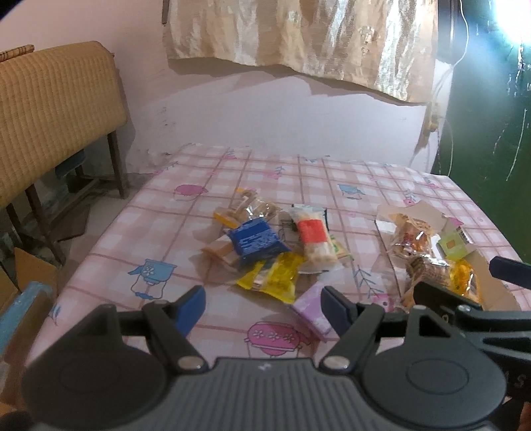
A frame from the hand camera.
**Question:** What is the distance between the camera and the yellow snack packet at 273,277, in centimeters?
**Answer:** 28.4

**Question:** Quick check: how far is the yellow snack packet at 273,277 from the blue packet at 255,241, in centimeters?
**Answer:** 4.8

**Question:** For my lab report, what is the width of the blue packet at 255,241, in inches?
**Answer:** 2.0

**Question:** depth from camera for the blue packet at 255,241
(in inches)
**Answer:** 11.6

